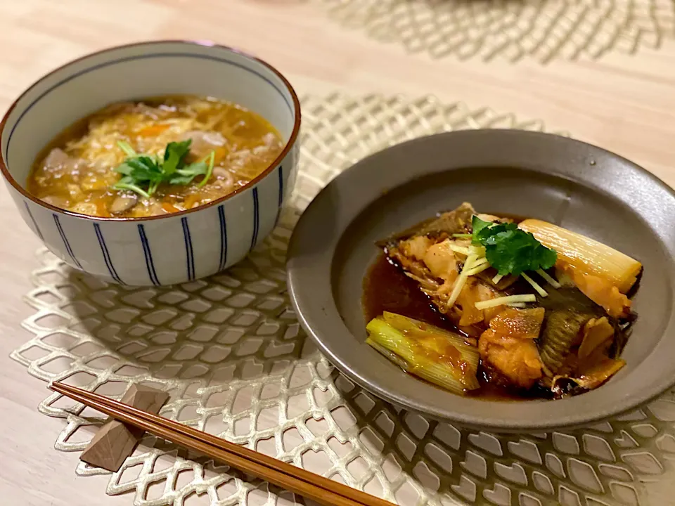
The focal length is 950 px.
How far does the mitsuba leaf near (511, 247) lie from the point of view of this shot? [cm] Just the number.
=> 48.2
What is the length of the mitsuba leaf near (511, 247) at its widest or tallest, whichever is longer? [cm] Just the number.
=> 4.4
